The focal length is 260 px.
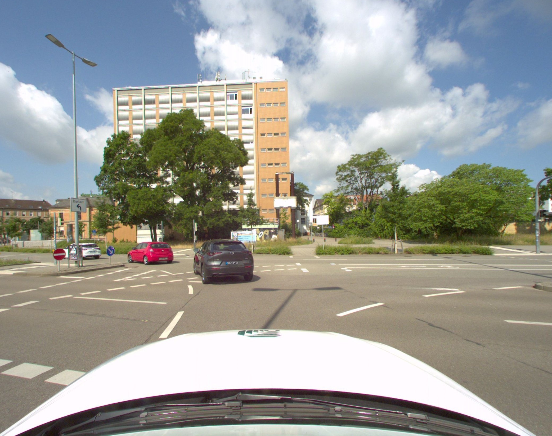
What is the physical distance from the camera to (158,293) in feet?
22.9

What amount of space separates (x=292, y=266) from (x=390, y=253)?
11244 millimetres

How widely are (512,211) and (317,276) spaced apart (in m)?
28.7

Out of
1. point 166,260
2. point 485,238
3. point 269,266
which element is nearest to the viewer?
point 269,266

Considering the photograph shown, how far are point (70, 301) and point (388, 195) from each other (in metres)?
21.3

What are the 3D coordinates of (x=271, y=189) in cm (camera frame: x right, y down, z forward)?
(-137, -651, 6208)

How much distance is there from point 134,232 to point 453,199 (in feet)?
165

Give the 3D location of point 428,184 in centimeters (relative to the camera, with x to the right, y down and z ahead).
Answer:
(1591, -338, 2872)

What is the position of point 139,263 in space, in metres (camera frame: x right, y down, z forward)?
(-9.70, 3.13, 17.25)

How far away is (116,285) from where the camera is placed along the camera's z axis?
8.48 metres

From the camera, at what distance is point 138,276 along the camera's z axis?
10.7 m

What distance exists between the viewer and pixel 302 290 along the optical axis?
7231 millimetres

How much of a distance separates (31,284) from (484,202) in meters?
31.3

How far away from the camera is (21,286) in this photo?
843cm

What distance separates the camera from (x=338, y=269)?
479 inches

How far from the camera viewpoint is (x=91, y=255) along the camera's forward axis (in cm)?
2021

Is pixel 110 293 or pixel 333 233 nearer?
pixel 110 293

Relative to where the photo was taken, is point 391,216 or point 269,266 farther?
point 391,216

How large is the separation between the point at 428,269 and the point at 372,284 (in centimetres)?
553

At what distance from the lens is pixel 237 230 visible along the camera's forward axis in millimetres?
37109

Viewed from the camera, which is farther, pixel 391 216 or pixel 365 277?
pixel 391 216

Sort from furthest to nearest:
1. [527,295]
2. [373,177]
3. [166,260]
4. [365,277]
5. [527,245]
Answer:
[373,177], [527,245], [166,260], [365,277], [527,295]

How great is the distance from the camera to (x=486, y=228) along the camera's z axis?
32.7 metres
